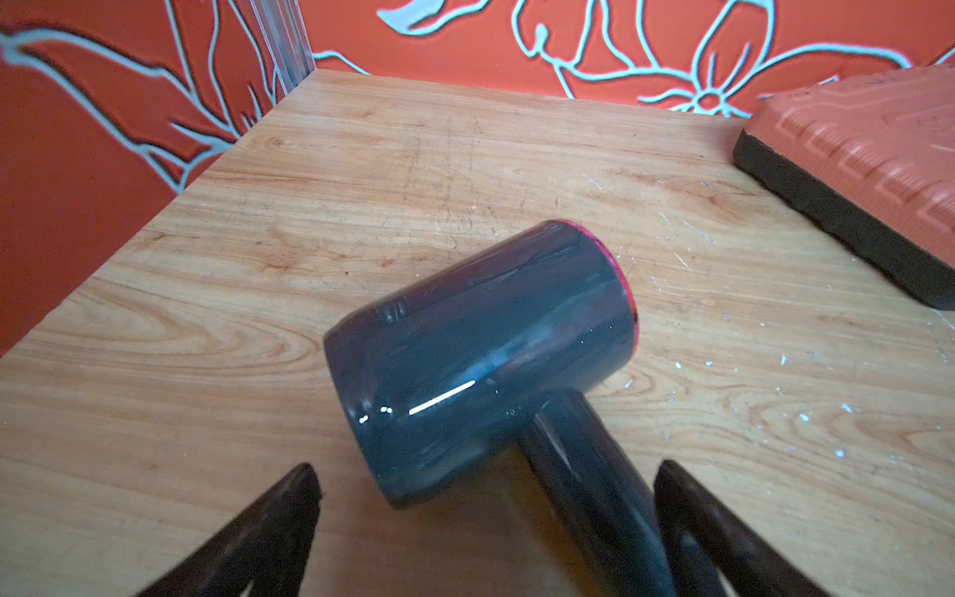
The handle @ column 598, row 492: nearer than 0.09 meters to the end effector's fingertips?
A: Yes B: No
A
